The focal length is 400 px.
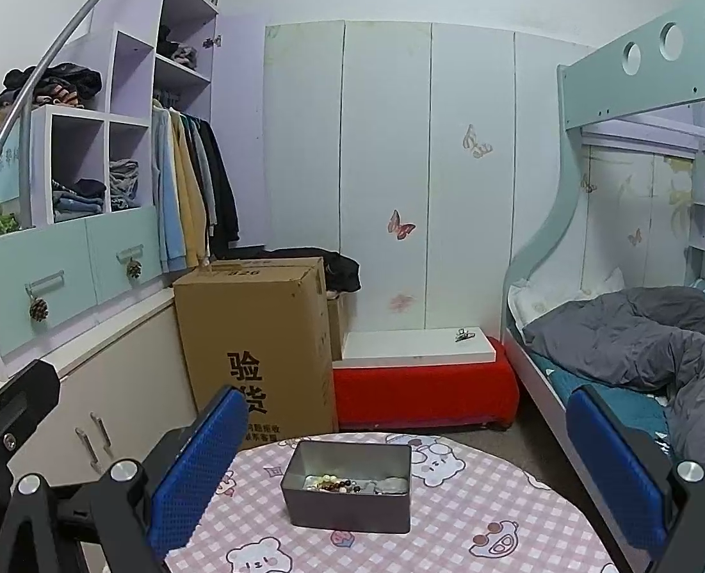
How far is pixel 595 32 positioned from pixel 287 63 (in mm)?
1525

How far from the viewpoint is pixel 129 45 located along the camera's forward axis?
3.178 feet

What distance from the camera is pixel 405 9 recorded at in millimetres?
1469

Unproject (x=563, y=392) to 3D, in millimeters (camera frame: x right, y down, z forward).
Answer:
(672, 349, 1111)

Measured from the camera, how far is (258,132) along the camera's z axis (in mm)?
1593

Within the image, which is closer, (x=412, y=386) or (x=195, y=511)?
(x=195, y=511)

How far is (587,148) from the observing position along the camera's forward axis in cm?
153.5

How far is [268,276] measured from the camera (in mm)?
1152

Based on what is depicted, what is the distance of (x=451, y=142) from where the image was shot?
5.288 ft

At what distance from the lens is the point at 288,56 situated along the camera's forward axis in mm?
1565

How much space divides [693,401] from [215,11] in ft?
7.38

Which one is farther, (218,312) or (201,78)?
(201,78)

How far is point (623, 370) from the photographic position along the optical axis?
1.03 m

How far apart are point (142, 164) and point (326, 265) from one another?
78.2 cm

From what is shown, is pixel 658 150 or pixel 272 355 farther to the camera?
pixel 658 150

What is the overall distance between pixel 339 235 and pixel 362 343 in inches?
19.30

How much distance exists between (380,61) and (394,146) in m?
0.40

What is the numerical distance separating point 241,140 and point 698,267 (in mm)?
2474

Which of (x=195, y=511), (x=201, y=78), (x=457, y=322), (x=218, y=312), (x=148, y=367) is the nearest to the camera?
(x=195, y=511)

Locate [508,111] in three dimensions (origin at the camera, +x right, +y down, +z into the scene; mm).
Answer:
(681, -792, 1544)

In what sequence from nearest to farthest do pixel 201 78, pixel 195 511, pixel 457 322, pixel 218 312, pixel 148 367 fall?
pixel 195 511 < pixel 148 367 < pixel 218 312 < pixel 201 78 < pixel 457 322

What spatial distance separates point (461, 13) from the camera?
4.751 feet

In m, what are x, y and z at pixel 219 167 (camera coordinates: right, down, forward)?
(-0.556, -0.479, 1.505)
